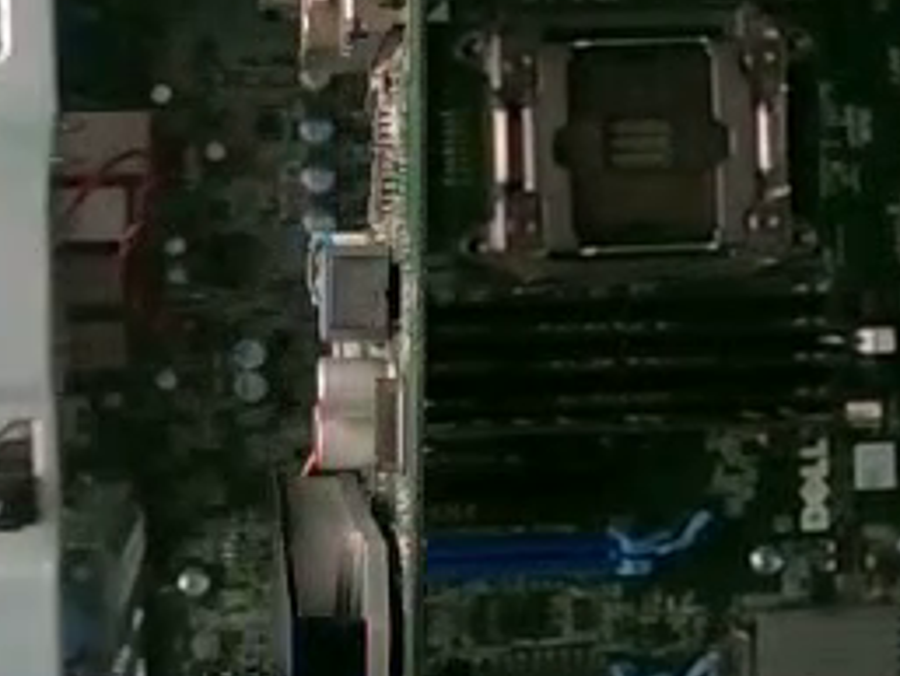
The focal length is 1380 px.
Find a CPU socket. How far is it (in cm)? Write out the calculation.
Location: (632, 120)
Edges: (490, 137), (787, 131)
Size in the image = sqrt((787 - 490)^2 + (137 - 131)^2) = 297 px
True size: about 8.5 cm
Depth = focal length * true size / size in the image = 1380 * 8.5 / 297 = 39.5 cm
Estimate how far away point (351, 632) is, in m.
0.138
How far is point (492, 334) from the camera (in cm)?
39.1
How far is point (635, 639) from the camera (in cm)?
39.7
